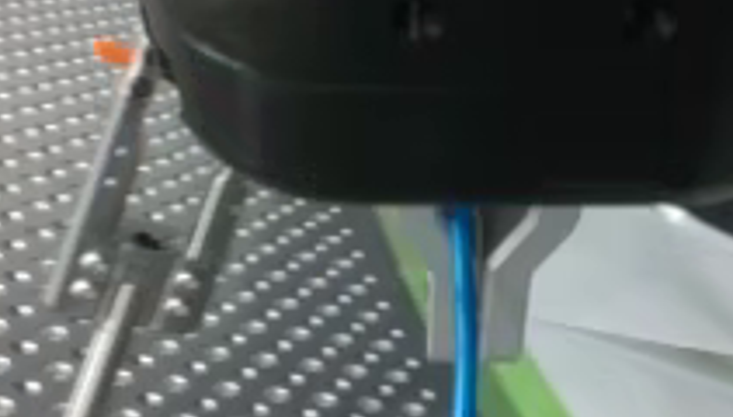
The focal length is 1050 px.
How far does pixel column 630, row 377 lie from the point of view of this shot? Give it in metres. About 0.523 metres
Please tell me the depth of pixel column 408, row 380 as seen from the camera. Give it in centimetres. About 43.4 centimetres
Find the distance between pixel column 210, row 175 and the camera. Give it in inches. About 20.4 inches
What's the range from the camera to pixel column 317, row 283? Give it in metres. About 0.475 metres
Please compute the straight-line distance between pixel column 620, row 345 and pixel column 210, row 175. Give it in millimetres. About 229 millimetres
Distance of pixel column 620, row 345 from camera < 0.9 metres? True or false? True
